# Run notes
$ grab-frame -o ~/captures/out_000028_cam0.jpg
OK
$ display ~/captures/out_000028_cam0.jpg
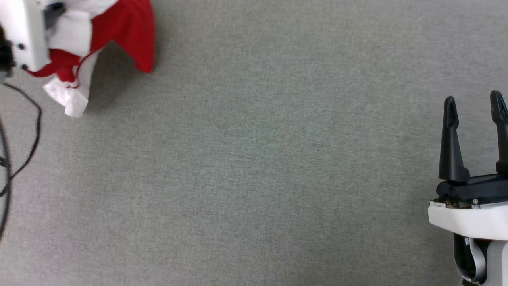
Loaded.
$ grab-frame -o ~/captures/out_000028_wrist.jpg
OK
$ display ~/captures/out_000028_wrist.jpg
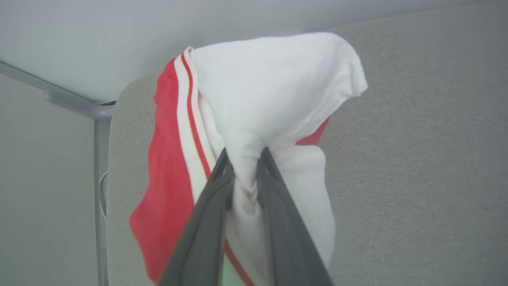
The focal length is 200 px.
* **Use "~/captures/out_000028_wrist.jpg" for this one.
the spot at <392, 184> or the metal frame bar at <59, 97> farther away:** The metal frame bar at <59, 97>.
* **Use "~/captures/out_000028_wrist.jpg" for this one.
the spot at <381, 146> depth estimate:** 10 inches.
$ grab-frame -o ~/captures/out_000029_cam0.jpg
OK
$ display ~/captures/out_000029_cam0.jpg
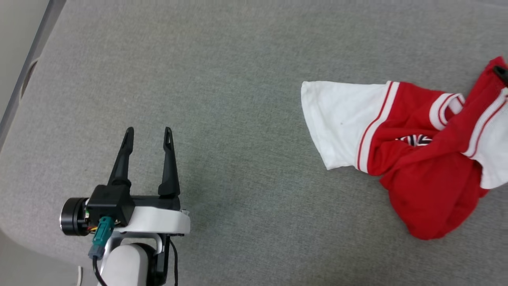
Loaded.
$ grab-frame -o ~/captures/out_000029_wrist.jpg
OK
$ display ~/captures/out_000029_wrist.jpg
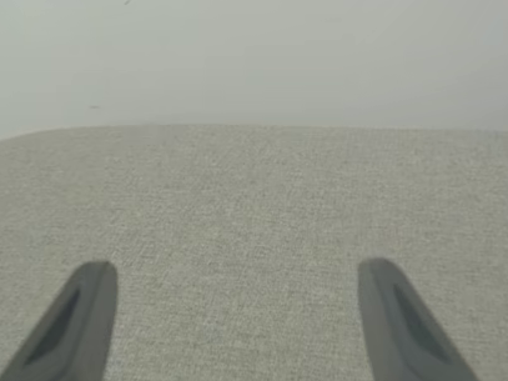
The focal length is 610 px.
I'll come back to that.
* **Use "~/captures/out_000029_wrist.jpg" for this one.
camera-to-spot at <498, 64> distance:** 22 inches.
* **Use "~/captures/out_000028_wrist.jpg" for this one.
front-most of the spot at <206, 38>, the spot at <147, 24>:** The spot at <147, 24>.
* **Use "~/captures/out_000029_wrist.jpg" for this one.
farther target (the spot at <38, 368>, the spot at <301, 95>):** The spot at <301, 95>.
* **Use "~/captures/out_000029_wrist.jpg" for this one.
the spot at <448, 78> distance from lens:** 23 inches.
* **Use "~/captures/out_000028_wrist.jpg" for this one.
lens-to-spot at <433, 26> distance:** 11 inches.
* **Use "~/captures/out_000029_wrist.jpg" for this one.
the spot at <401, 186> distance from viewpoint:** 13 inches.
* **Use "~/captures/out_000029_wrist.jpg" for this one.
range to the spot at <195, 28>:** 24 inches.
